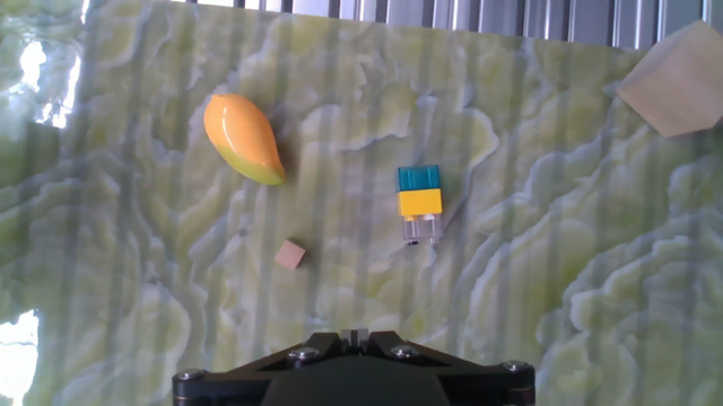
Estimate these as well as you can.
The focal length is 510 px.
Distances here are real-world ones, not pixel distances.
Question: Distance from point (75, 263) to point (242, 109)? Reply in plain English.
Answer: Around 188 millimetres, point to point.

Question: How far away does point (557, 32) sit from the point where this was shot? Reply in plain English.
Answer: Approximately 437 millimetres.

Question: What's the depth to point (616, 365)? Reply in plain English.
Answer: Around 429 millimetres.

